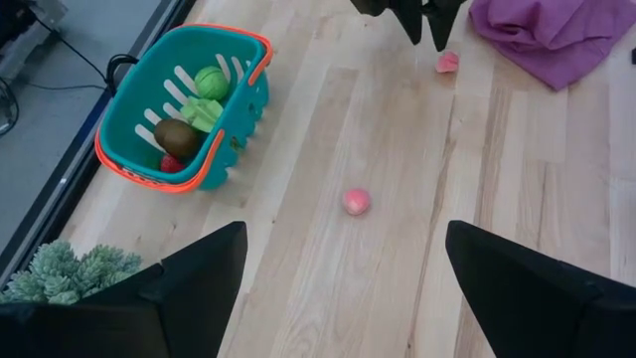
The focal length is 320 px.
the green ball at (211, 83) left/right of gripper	Left
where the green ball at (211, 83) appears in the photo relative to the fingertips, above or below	Above
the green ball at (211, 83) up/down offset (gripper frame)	3 cm up
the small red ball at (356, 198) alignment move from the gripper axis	3 cm to the right / 9 cm down
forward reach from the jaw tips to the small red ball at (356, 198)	26 cm
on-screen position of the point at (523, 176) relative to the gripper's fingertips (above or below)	Above
